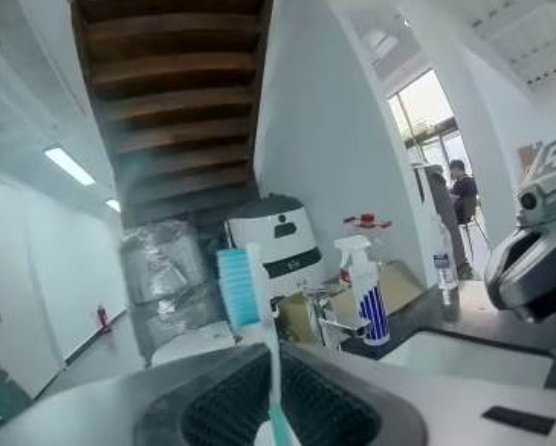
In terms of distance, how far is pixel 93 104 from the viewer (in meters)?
1.206

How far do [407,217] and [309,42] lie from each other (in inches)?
47.30

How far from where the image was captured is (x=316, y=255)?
5.134 ft

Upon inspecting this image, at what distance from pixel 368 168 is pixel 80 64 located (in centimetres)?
181.3

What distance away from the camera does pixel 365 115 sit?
1.058 metres

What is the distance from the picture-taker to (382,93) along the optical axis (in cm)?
101.3

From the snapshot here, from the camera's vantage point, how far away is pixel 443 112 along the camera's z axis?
16.131ft

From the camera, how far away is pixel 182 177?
2114 mm

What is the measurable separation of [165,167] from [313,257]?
4.791 ft

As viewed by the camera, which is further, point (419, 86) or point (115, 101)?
point (419, 86)

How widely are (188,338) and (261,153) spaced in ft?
5.641

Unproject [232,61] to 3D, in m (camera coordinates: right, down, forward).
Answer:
(-0.323, -1.191, 1.481)

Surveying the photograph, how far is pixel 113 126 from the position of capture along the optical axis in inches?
56.02

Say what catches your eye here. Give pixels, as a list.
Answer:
- toothbrush [239, 287]

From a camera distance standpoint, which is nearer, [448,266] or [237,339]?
[448,266]

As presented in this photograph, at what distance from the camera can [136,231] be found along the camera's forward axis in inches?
48.91

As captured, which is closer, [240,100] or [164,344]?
[164,344]

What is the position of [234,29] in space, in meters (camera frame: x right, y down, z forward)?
(-0.283, -1.313, 1.282)
